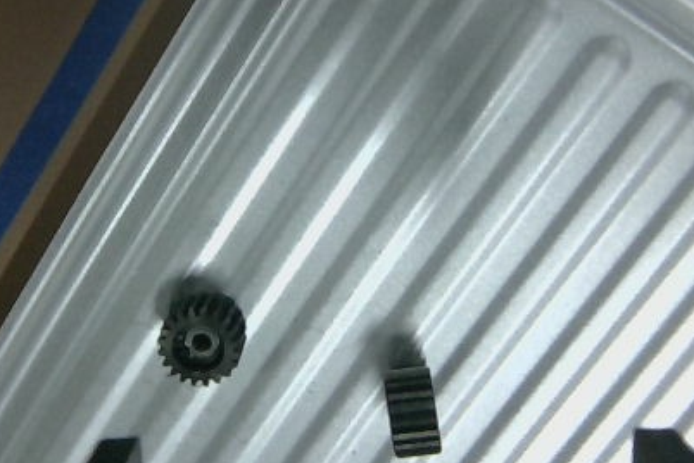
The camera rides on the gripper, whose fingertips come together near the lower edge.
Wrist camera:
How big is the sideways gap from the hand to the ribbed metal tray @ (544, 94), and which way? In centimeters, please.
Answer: right 4.2 centimetres
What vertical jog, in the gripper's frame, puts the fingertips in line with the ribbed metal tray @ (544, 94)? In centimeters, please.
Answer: up 7.2 centimetres
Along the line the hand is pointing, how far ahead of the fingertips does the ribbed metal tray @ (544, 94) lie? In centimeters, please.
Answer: 4.1 centimetres
